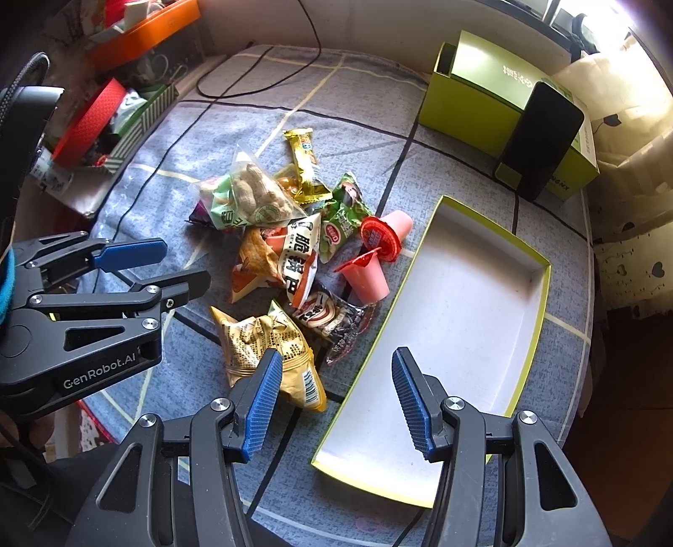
need distance the spot at pixel (502, 282) to the shallow green-rimmed tray at pixel (543, 295)
0.052 m

Can you tell how far the yellow packet at pixel (245, 343) is from the camera?
0.186 m

How far off is the green box at pixel (471, 105) from whoever took this picture?
0.234 m

How do the spot at pixel (159, 317) and the shallow green-rimmed tray at pixel (543, 295) compare, which is closer to the camera?
the spot at pixel (159, 317)

The spot at pixel (321, 333) is how far from the camera?
0.209 m

